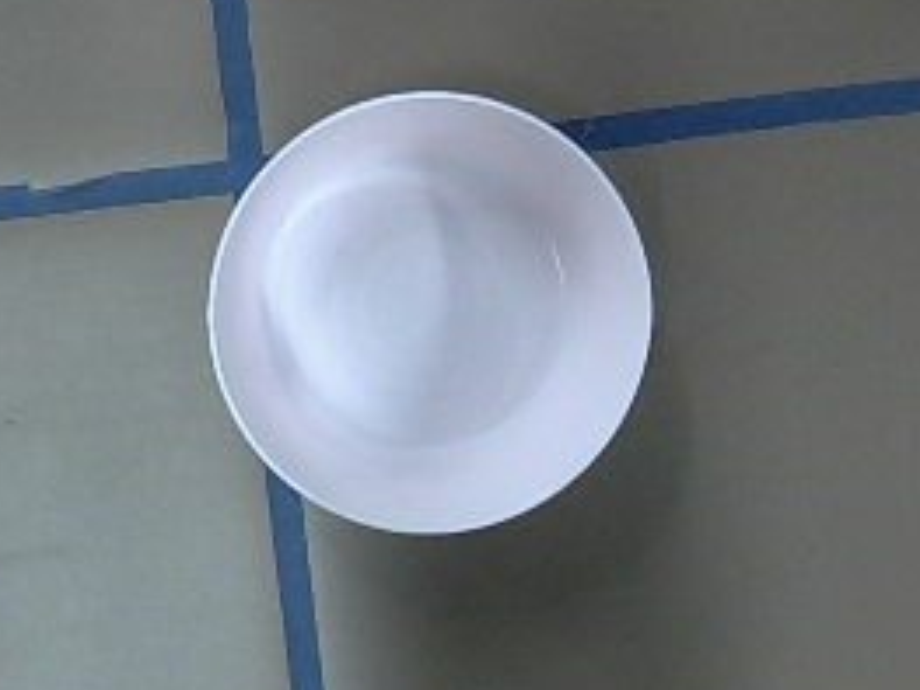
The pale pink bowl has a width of 4.8 in.
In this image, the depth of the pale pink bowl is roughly 18.9 in.
